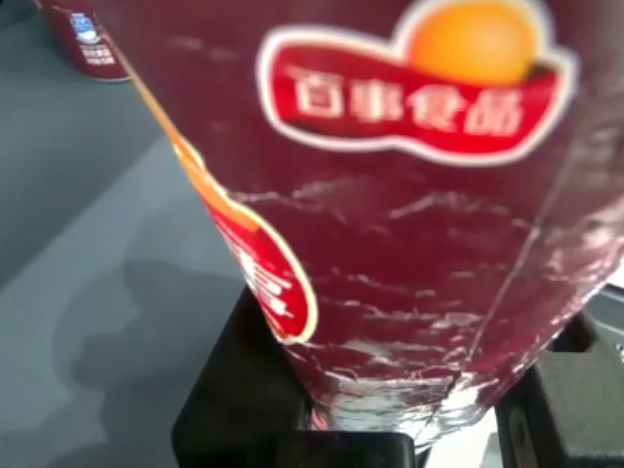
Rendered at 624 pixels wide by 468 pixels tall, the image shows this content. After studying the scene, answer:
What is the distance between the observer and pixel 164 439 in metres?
0.223

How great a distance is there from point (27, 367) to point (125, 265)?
64 millimetres

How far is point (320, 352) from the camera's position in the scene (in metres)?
0.066

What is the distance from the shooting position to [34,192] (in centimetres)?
29.5

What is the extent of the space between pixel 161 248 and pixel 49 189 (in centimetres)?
8.1

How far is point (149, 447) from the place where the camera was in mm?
221

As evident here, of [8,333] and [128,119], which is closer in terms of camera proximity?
[8,333]

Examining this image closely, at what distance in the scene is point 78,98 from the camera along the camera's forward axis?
0.334 meters

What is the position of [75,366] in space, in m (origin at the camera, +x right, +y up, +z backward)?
(-0.111, -0.062, -0.239)

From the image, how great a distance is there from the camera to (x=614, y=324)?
1.317 feet

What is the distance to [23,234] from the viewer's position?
0.280 m

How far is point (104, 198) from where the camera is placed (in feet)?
0.965

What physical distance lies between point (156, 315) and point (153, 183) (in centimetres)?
8.7

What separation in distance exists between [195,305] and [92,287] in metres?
0.054

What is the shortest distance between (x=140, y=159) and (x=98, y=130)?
0.038m

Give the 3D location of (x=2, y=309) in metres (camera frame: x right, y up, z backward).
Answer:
(-0.154, -0.038, -0.255)

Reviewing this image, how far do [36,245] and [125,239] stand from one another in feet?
0.152

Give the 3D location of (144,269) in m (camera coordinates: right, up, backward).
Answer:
(-0.089, -0.019, -0.268)

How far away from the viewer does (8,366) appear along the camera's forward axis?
0.782ft
